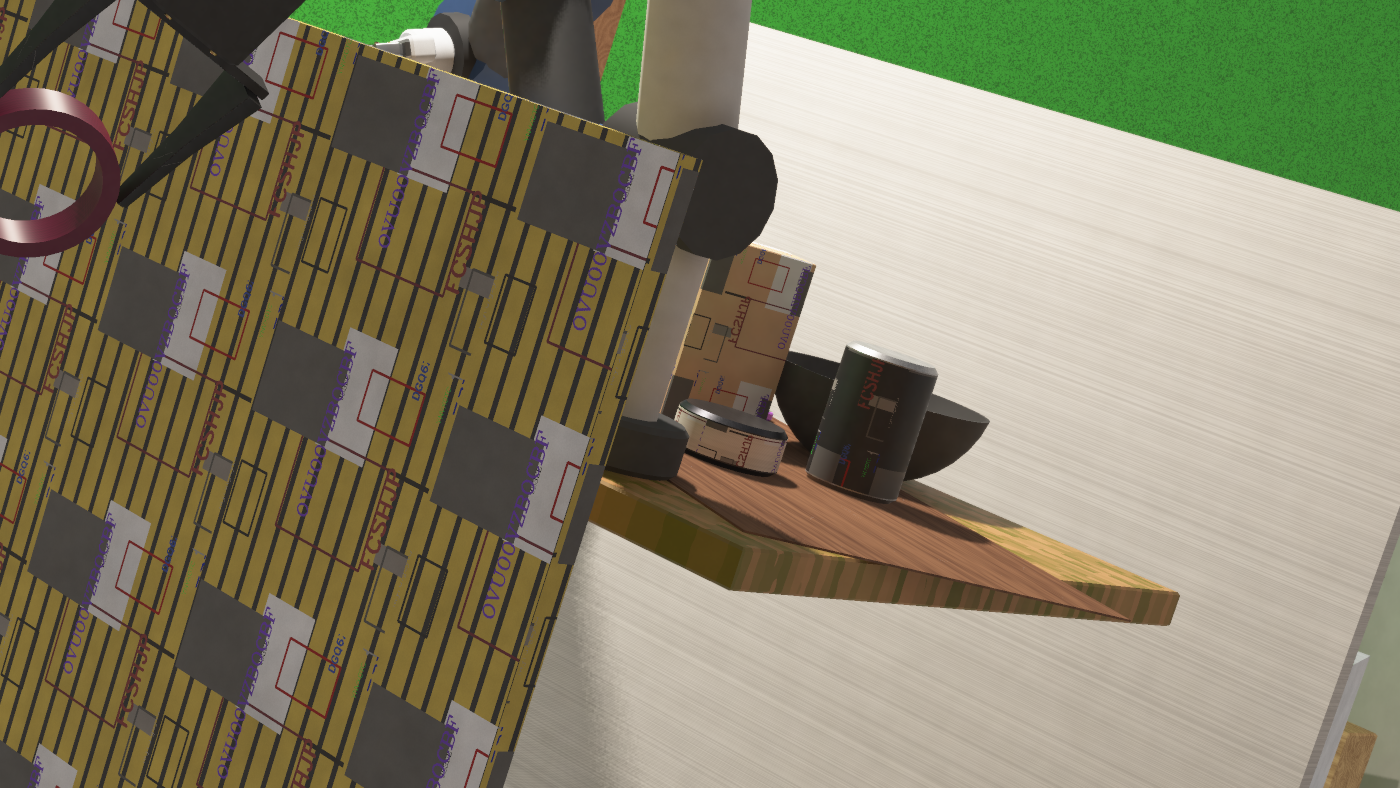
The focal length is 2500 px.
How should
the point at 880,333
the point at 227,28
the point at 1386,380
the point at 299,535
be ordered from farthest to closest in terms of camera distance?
the point at 880,333, the point at 1386,380, the point at 299,535, the point at 227,28

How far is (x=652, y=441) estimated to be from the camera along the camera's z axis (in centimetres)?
165.4

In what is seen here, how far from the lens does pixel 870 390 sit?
1.886 m

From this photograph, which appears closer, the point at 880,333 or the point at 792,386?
the point at 792,386

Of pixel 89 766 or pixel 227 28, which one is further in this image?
pixel 89 766

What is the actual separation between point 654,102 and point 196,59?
0.301 meters

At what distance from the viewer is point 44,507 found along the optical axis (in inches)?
66.54

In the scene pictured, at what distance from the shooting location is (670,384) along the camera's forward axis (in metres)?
1.994

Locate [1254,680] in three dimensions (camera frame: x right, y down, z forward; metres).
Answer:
(0.497, 0.257, 2.246)

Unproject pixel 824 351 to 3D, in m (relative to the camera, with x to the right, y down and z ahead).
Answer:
(0.129, -0.044, 2.593)

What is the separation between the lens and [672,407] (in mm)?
1997

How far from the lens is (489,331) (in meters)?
1.443

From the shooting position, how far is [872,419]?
188.6 cm

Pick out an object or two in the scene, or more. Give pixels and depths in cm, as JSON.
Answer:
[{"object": "can", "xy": [871, 422], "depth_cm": 188.7}]

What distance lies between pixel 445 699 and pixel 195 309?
1.123 ft

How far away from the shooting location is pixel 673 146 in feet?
5.347

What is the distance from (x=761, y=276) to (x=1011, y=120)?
57.2 cm

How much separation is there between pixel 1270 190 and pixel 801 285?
528mm
